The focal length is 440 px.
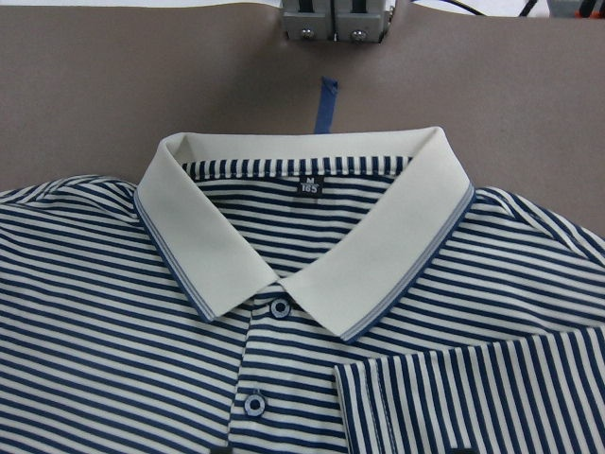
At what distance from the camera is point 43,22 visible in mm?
324

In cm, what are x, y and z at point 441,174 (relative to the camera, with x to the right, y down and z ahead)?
(7.5, -2.8, 23.8)

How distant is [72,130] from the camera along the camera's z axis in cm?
29.0

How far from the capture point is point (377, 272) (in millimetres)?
230

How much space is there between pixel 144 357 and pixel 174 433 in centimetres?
4.2

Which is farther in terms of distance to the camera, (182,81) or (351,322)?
(182,81)

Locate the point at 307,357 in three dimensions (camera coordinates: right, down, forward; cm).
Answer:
(0.2, 6.7, 22.3)

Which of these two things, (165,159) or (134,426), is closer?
(134,426)

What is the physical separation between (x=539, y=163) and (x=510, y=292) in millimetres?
79

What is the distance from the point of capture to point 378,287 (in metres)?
0.23

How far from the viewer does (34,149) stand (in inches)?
11.32

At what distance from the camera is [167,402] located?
225 mm

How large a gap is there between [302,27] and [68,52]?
17.0cm

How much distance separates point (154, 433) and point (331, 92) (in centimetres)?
21.9

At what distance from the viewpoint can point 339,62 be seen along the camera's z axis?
0.28m

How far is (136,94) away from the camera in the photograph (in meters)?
0.29

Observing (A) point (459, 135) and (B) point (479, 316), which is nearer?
(B) point (479, 316)

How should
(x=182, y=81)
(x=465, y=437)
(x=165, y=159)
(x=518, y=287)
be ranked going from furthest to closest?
(x=182, y=81), (x=165, y=159), (x=518, y=287), (x=465, y=437)

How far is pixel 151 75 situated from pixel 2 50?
0.401 feet

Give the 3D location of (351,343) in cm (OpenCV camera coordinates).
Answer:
(2.4, 6.1, 22.5)

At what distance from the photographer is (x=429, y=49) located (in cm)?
28.1

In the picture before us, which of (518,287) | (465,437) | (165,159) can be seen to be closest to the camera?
(465,437)

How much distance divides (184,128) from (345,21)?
0.396 ft
